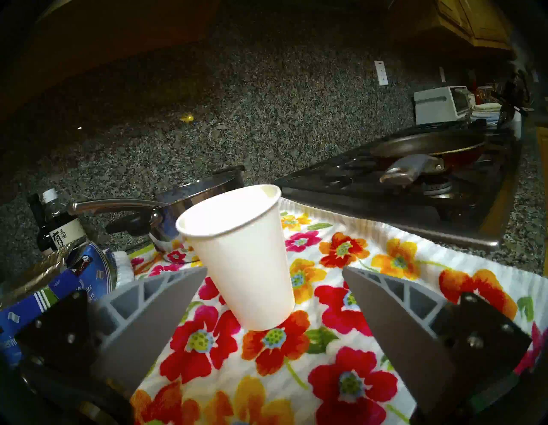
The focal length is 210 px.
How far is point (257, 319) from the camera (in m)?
0.16
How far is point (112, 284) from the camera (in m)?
0.27
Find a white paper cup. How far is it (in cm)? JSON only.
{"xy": [233, 229], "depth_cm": 12.3}
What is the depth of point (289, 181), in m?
0.55
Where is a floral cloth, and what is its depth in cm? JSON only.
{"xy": [320, 369], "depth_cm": 12.5}
